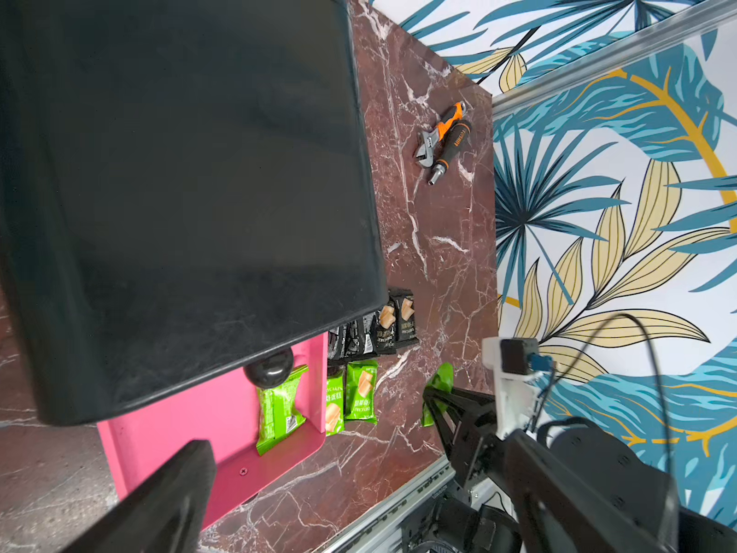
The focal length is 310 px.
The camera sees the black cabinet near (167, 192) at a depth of 0.130 m.
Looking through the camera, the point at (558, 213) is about 0.699 m away.
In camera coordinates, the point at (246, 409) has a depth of 0.306 m.
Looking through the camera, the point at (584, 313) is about 0.669 m away.
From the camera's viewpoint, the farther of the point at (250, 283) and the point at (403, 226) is the point at (403, 226).
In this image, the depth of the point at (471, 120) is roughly 0.677 m.
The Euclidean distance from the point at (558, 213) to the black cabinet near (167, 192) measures 0.768 m.
